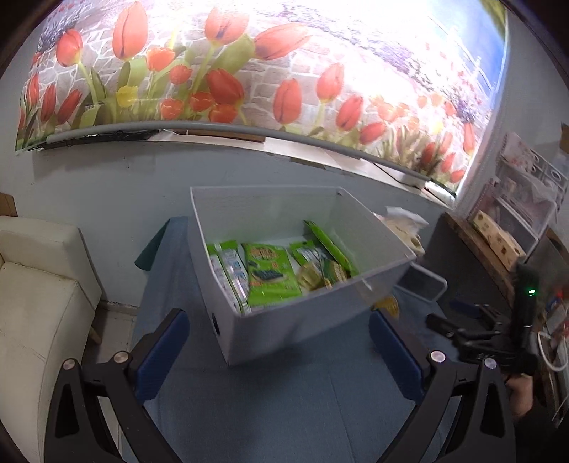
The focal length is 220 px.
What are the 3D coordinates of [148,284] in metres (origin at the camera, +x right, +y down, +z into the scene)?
(-0.198, 0.058, 0.280)

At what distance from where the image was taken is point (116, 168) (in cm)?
39.7

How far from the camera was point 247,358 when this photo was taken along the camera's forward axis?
23.1cm

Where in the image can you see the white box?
[299, 321]

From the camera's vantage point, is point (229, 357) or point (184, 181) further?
point (184, 181)

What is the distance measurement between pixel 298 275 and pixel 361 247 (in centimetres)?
13.5

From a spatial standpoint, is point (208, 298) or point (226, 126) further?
point (226, 126)

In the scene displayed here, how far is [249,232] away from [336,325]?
0.695ft

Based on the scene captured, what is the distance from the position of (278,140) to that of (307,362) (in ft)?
1.751

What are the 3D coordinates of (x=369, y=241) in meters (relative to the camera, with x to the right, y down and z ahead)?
(0.160, -0.008, 0.373)

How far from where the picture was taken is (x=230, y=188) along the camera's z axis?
0.308m

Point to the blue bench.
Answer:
[270,410]

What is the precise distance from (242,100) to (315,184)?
0.874 feet

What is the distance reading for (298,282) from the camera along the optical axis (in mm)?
341

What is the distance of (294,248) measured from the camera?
1.306ft

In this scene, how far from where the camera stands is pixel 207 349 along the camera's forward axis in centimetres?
23.4

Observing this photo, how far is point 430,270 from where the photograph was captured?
34.38 inches

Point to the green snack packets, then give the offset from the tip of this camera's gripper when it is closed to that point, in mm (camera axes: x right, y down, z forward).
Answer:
(270, 276), offset (-14, 11, 193)

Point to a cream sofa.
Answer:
(39,306)

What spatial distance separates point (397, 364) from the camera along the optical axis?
73 mm

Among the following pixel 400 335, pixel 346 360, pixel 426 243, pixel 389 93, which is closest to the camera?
pixel 400 335
